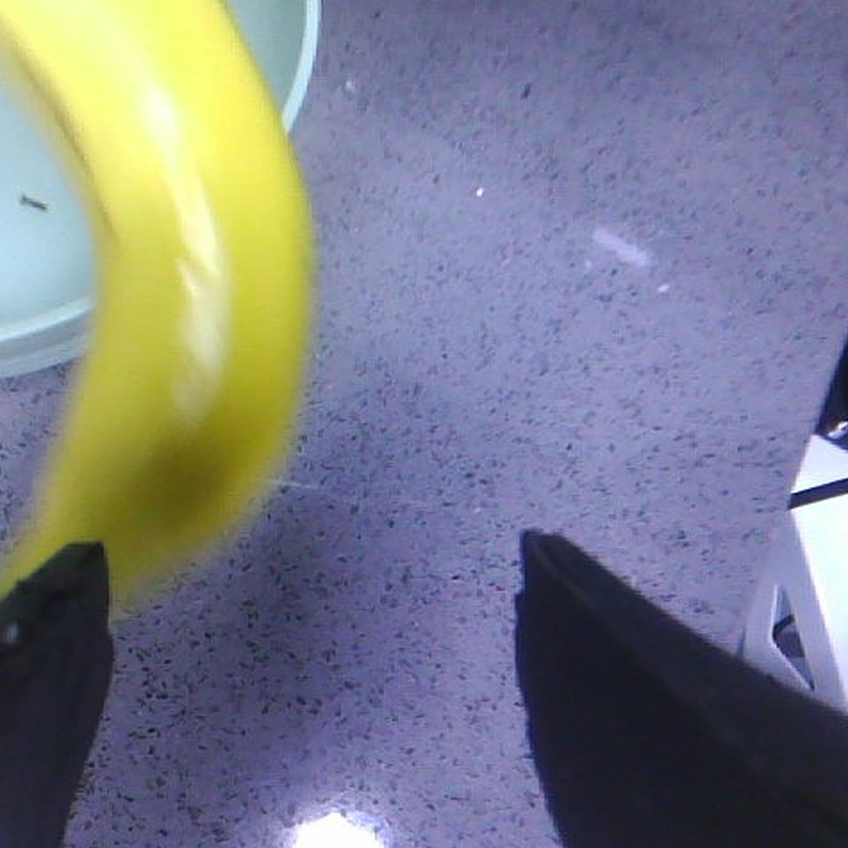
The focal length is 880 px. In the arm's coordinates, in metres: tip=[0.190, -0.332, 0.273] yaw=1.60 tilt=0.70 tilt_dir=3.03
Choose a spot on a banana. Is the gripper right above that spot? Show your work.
Banana: at (147, 93)
Where the gripper would land: (234, 674)
Gap right in the image: about -0.028 m
Gap up in the image: about 0.081 m
Image right, in the arm's axes = (cos(yaw), sin(yaw)) = (cos(1.60), sin(1.60)) = (-0.029, 1.000)
Image up, in the arm's axes = (-sin(yaw), cos(yaw)) = (-1.000, -0.029)
Move = gap right * image right + gap up * image up = -0.028 * (-0.029, 1.000) + 0.081 * (-1.000, -0.029) = (-0.080, -0.030) m
Goal = tip + move = (0.190, -0.332) + (-0.080, -0.030) = (0.110, -0.362) m
Length of the move = sqrt((-0.080)^2 + (-0.030)^2) = 0.085 m
Lined up (within 0.02 m)? 0.085 >= 0.02, so no
